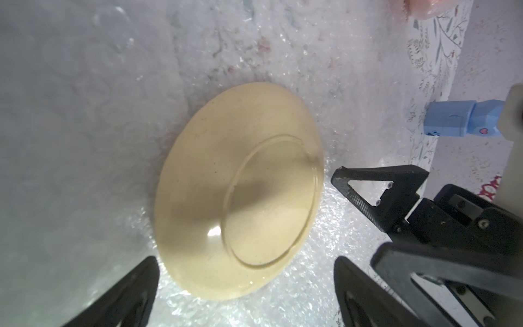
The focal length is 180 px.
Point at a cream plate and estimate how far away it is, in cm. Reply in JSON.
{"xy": [238, 193], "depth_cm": 11.1}
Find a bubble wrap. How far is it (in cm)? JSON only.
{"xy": [113, 68], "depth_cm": 8.0}
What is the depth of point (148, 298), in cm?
8.2
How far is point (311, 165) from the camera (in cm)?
14.9
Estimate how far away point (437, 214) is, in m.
0.144
